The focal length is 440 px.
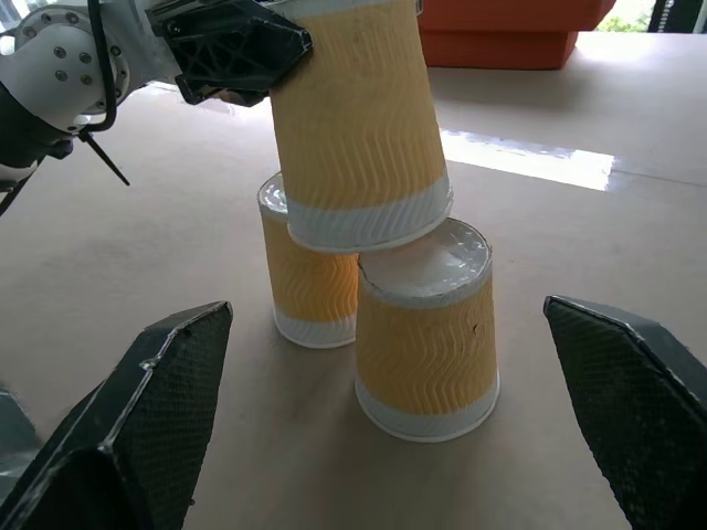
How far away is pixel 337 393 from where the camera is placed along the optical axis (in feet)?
0.70

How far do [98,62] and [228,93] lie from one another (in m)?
0.11

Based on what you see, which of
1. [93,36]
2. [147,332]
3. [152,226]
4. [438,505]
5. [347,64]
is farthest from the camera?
[152,226]

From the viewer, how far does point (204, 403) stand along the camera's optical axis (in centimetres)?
8.3

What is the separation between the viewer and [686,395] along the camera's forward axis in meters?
0.06

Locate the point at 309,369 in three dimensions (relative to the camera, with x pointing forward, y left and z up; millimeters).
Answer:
(228, 19, -55)

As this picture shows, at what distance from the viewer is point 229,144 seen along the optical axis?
0.48 meters

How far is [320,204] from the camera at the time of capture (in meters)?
0.16

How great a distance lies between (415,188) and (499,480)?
118mm

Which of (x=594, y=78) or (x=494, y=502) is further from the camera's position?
(x=594, y=78)

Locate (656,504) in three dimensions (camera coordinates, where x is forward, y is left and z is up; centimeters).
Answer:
(6.5, -4.7, -3.6)

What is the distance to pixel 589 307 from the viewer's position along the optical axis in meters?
0.09

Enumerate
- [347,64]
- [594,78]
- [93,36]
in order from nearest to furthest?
[347,64] → [93,36] → [594,78]

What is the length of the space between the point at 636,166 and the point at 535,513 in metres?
0.28

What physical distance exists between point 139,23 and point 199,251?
156 millimetres

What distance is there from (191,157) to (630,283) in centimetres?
41.6

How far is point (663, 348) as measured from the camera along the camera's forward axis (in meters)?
0.07

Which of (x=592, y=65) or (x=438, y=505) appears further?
(x=592, y=65)

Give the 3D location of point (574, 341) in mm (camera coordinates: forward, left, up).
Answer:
(88, -46, -16)

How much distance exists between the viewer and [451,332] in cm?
16.6

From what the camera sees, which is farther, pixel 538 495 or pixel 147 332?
pixel 538 495

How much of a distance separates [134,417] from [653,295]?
25.3 cm

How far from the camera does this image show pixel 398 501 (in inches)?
6.66
